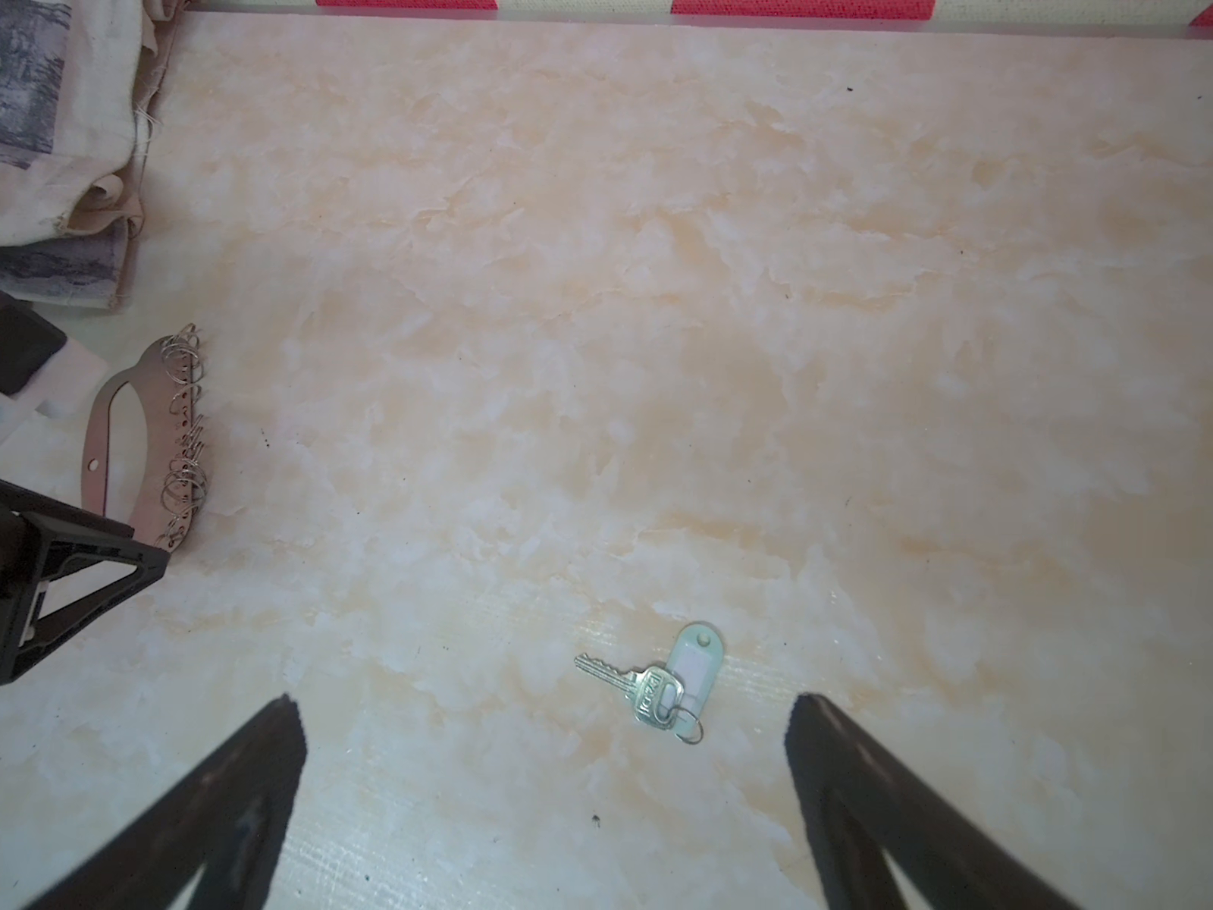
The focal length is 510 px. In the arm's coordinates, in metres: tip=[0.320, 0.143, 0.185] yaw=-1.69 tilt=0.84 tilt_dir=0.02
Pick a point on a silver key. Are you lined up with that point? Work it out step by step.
Silver key: pixel (640, 684)
Spot straight below the gripper: (595, 678)
Offset right in the image ≈ 0.021 m
Offset up in the image ≈ -0.001 m
Image right, in the arm's axes = (cos(yaw), sin(yaw)) = (cos(-1.69), sin(-1.69)) = (-0.119, -0.993)
Image up, in the arm's axes = (-sin(yaw), cos(yaw)) = (0.993, -0.119)
Move = offset right × image right + offset up × image up = 0.021 × (-0.119, -0.993) + (-0.001) × (0.993, -0.119) = (-0.003, -0.021) m
Target = tip + move = (0.320, 0.143) + (-0.003, -0.021) = (0.317, 0.122) m
Length of the move = √((-0.003)² + (-0.021)²) = 0.021 m
Lined up (within 0.02 m)? 0.021 ≥ 0.02, so no
